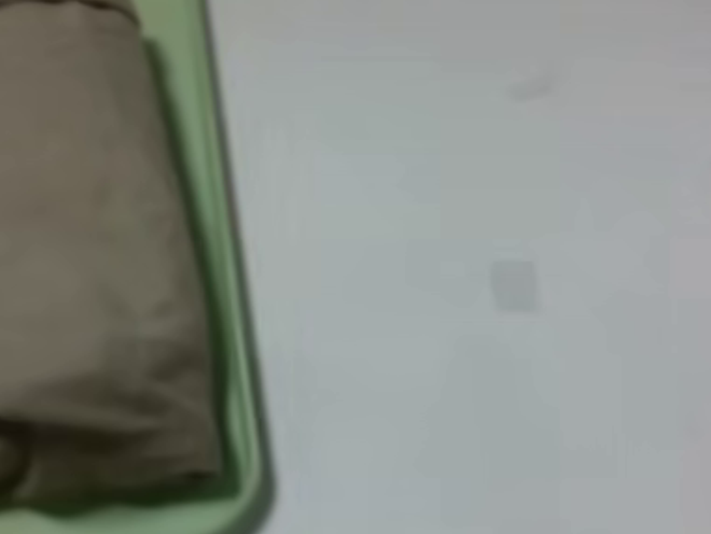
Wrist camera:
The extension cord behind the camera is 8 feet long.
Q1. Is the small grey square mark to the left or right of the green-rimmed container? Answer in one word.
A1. Right

Q2. Say the depth of the tray @ column 213, row 238. (Unit: cm)
A2. Along the camera's viewing axis, the tray @ column 213, row 238 is 51.6 centimetres out.

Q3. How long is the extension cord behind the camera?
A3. The extension cord is 8 feet long.

Q4. the depth at the spot at column 204, row 185 (cm)?
A4. The spot at column 204, row 185 appears at a camera distance of 53.5 centimetres.

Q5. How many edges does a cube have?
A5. Twelve edges

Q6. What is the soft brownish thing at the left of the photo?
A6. It looks like a piece of folded cloth.

Q7. How far into the scene is the spot at column 497, row 482, counting from the camera (cm)?
A7. In this image, the depth of the spot at column 497, row 482 is roughly 44.9 centimetres.

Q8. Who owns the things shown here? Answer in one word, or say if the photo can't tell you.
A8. Unknown

